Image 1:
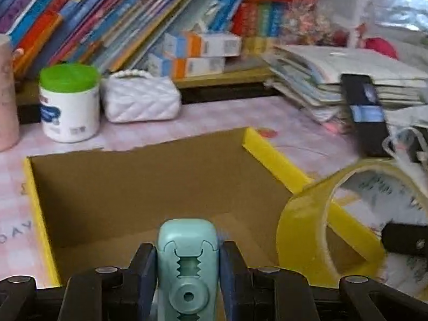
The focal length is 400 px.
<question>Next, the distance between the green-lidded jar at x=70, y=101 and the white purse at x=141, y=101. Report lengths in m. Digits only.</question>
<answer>0.127</answer>
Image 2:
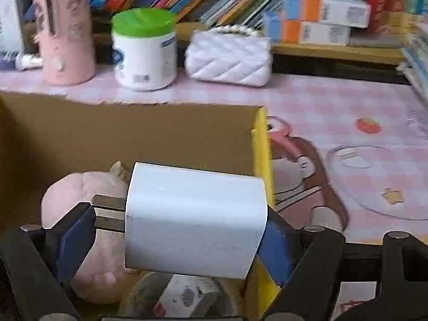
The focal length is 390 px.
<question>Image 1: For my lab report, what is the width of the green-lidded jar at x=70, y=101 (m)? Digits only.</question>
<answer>0.090</answer>
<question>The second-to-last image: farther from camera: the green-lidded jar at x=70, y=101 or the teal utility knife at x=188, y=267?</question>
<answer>green-lidded jar</answer>
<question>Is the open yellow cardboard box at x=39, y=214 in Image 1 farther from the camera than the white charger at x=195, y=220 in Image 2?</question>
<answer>yep</answer>
